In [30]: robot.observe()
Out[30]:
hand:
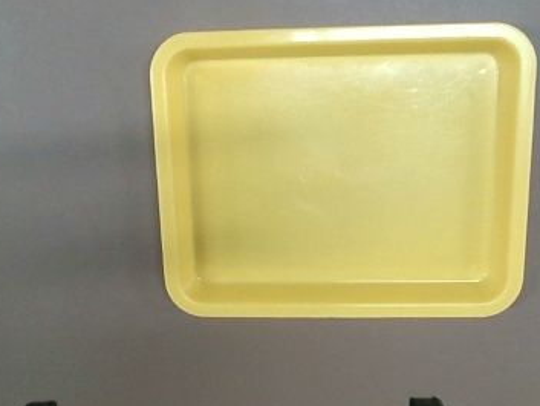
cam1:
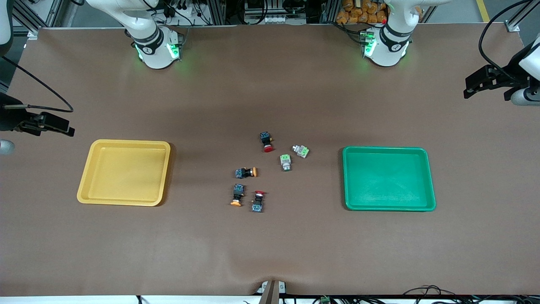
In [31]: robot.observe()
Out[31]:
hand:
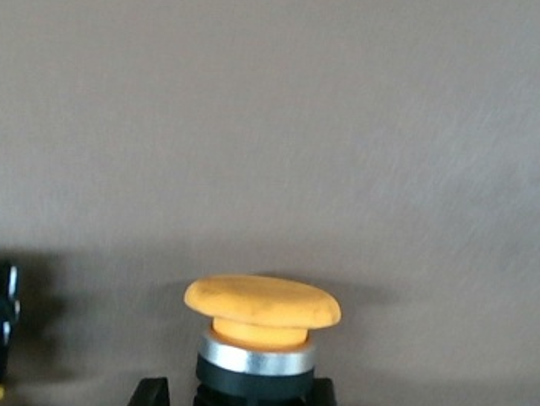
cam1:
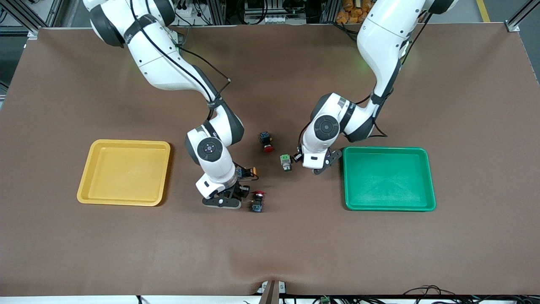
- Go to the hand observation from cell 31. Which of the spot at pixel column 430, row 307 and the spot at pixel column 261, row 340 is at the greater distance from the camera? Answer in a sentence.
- It would be the spot at pixel column 430, row 307.
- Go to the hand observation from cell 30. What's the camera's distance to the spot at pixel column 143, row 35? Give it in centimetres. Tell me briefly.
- Around 54.1 cm.
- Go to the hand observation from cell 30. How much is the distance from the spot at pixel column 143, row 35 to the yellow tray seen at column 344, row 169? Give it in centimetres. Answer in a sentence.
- That's roughly 22.3 cm.
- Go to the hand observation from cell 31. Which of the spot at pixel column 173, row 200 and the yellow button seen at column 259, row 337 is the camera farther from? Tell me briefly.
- The spot at pixel column 173, row 200, by depth.
